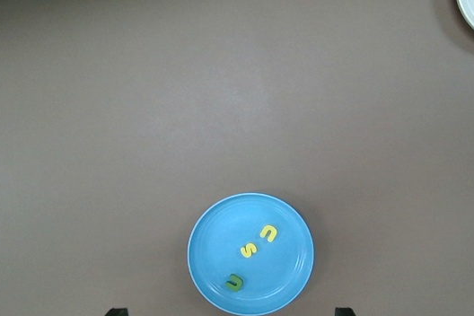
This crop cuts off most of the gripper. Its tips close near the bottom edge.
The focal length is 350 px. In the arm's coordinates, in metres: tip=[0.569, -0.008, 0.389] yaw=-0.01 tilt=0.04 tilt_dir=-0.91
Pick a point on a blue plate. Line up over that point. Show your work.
Blue plate: pixel (273, 273)
Where the gripper would land: (242, 195)
Offset right in the picture ≈ 0.046 m
Offset up in the picture ≈ -0.131 m
Picture right, in the arm's axes = (cos(yaw), sin(yaw)) = (cos(-0.01), sin(-0.01)) = (1.000, -0.010)
Picture up, in the arm's axes = (-sin(yaw), cos(yaw)) = (0.010, 1.000)
Move = offset right × picture right + offset up × picture up = 0.046 × (1.000, -0.010) + (-0.131) × (0.010, 1.000) = (0.045, -0.131) m
Target = tip + move = (0.569, -0.008) + (0.045, -0.131) = (0.614, -0.139) m
Length of the move = √(0.045² + (-0.131)²) = 0.139 m
Lined up before moving (within 0.02 m)? 0.139 ≥ 0.02, so no
